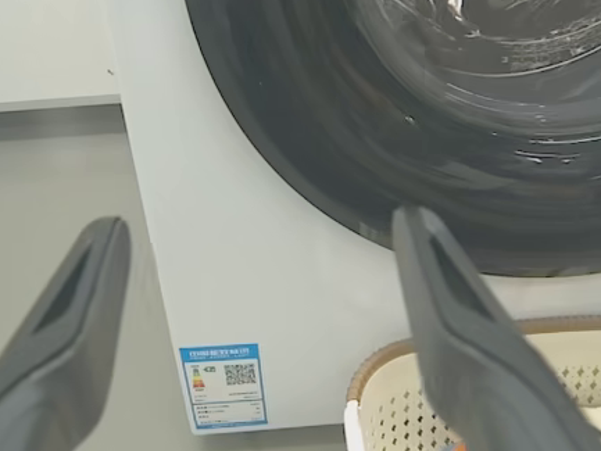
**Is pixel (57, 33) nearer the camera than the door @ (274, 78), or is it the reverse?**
Pretty sure it's the door @ (274, 78).

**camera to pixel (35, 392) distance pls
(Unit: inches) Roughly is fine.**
Looks like 3 in.

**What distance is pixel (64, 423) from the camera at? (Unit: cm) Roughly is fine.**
8 cm, roughly.

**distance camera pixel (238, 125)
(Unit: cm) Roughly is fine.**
It's 43 cm away.

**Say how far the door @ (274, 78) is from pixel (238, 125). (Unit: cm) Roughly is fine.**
My estimate is 4 cm.

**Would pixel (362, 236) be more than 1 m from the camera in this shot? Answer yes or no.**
no

